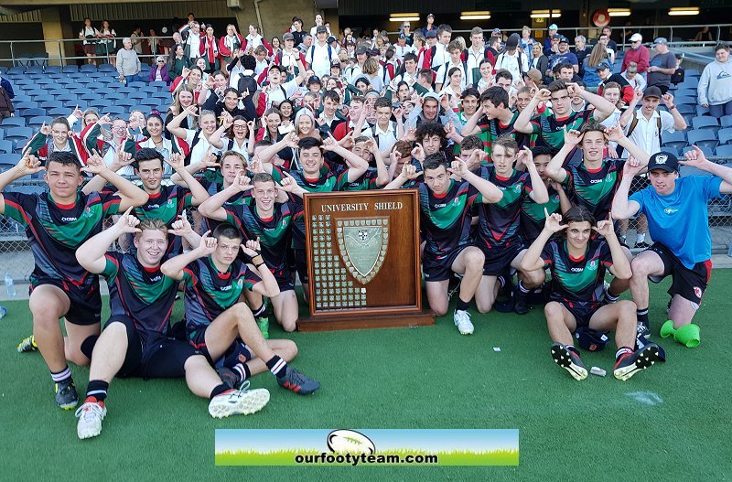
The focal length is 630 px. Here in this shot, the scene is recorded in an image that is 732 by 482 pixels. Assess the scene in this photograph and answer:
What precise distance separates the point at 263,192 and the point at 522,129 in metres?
2.55

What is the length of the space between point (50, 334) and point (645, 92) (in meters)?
5.92

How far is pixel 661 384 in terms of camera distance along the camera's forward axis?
4.07 meters

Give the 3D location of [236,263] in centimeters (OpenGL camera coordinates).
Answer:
(-90, -16, -439)

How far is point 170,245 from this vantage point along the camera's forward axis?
4711 millimetres

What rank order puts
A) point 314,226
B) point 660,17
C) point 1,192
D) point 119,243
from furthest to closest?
point 660,17, point 119,243, point 314,226, point 1,192

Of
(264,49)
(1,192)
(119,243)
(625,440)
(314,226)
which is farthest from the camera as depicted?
(264,49)

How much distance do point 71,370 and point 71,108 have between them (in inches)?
367

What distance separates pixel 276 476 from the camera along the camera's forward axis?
3227mm

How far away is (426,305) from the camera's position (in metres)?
5.39

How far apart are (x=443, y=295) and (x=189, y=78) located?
203 inches

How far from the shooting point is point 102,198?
14.6 ft

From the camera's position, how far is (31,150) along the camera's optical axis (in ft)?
21.2

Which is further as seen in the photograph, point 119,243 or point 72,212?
point 119,243

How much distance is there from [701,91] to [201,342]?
916cm

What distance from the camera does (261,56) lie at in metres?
9.88

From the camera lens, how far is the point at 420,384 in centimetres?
415

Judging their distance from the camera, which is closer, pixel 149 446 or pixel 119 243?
pixel 149 446

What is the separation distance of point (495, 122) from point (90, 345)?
4.02m

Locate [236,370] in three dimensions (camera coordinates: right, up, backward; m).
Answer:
(-0.86, -0.86, -4.19)

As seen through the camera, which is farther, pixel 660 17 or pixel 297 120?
pixel 660 17

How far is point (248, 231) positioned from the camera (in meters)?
5.02

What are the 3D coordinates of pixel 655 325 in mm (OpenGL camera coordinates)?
(2300, -669, -5039)
